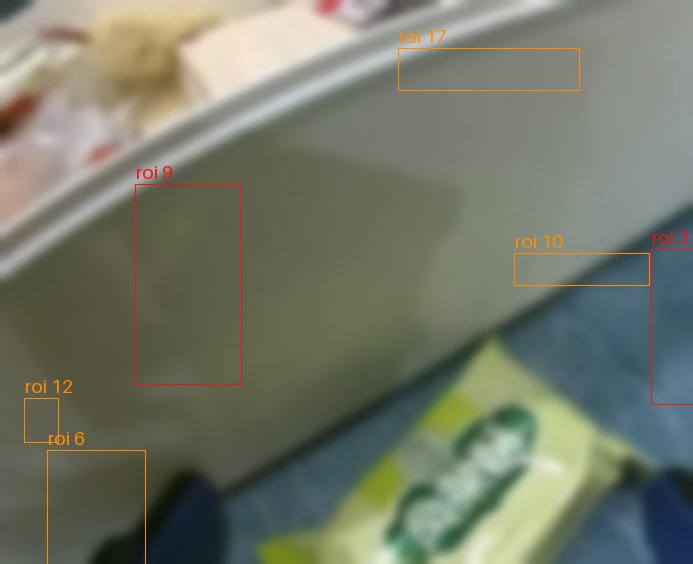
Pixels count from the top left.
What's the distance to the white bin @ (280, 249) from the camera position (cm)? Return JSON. {"value_cm": 9}
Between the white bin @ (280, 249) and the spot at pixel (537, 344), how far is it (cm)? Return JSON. {"value_cm": 7}
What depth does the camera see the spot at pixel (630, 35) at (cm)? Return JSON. {"value_cm": 9}
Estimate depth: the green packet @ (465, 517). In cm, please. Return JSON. {"value_cm": 9}
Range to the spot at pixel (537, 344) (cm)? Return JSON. {"value_cm": 13}
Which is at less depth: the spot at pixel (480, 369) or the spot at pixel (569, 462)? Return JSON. {"value": "spot at pixel (569, 462)"}
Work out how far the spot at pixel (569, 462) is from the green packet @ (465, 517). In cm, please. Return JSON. {"value_cm": 2}
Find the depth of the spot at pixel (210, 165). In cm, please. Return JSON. {"value_cm": 7}
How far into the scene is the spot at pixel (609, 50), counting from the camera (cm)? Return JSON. {"value_cm": 9}
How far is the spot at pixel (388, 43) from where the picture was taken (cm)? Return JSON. {"value_cm": 7}
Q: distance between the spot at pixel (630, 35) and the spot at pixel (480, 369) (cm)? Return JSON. {"value_cm": 7}
